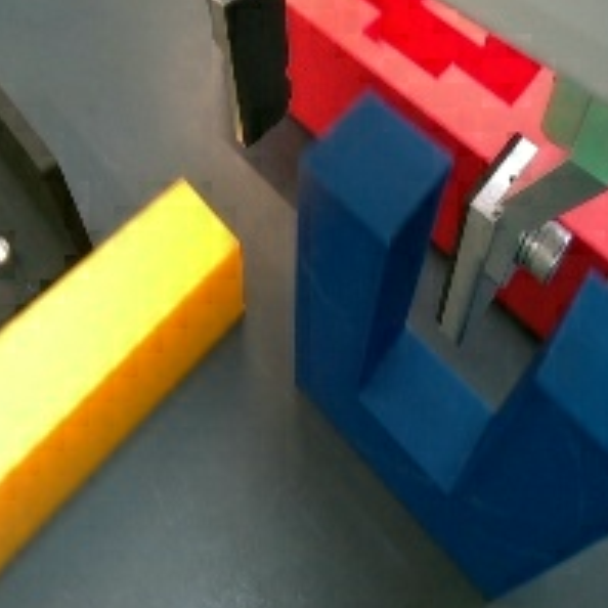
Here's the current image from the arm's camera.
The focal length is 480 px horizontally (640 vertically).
What depth does the camera see the spot at <575, 505> at?
It's 0.110 m away.
What depth does the camera see the spot at <382, 446> at?
It's 0.174 m away.
What depth does the camera see the spot at <216, 112> at?
It's 0.277 m away.
What depth does the camera see the spot at <105, 1> at?
It's 0.318 m away.
What depth does the camera see the spot at <213, 47> at?
It's 0.301 m away.
What depth does the camera see the spot at <244, 523> at?
It's 0.184 m away.
